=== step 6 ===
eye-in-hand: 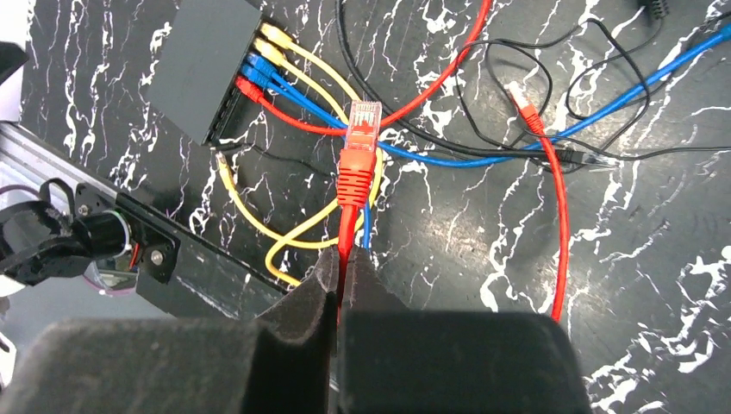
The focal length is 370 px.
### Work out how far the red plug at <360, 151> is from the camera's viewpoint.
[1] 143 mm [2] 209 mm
[1] 143 mm

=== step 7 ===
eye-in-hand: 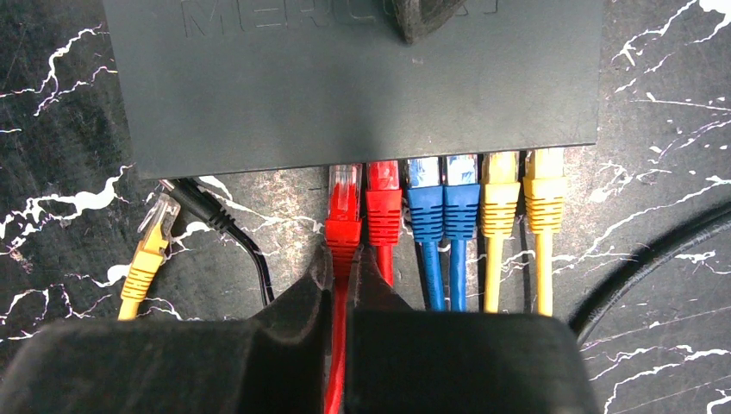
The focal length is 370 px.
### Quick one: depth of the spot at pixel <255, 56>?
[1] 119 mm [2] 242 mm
[1] 119 mm

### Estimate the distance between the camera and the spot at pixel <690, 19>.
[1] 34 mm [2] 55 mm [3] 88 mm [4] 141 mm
[4] 141 mm

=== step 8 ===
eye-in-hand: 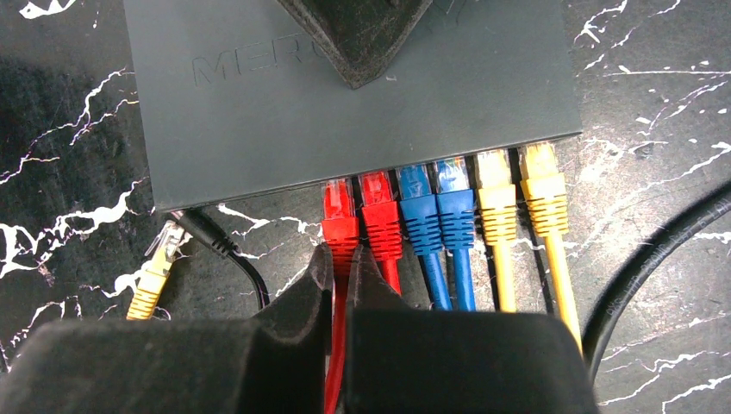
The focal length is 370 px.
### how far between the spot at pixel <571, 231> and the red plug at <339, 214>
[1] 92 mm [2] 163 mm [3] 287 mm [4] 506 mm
[1] 92 mm

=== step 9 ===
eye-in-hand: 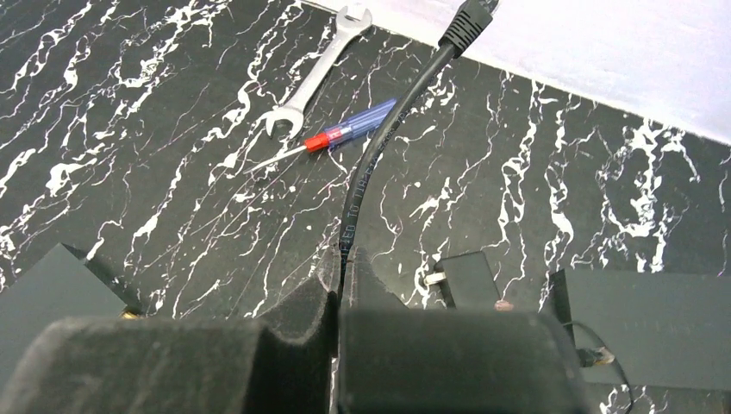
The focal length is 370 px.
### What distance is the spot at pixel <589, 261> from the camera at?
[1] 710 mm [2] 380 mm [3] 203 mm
[2] 380 mm

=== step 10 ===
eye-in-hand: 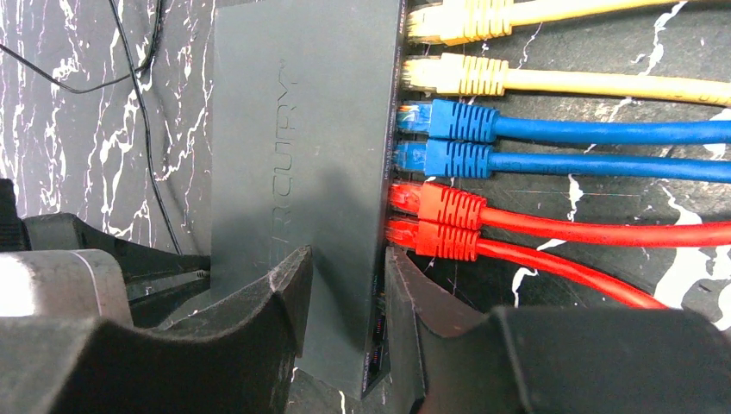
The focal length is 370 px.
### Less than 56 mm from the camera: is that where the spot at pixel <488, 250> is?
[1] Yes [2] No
[2] No

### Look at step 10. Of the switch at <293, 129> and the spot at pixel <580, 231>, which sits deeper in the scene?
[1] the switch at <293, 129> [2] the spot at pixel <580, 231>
[1] the switch at <293, 129>

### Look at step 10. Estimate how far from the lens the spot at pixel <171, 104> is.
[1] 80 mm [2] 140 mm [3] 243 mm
[3] 243 mm

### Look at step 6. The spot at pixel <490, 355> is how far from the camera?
31 mm

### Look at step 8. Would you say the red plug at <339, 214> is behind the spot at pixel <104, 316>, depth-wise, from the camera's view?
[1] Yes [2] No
[2] No

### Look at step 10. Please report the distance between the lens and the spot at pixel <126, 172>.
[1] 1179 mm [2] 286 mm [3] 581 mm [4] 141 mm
[2] 286 mm

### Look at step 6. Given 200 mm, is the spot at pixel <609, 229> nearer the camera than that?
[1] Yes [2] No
[2] No

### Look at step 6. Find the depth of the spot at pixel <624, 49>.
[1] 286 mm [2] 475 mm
[1] 286 mm

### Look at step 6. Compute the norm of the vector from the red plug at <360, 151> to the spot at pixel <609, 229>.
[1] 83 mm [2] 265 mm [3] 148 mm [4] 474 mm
[2] 265 mm

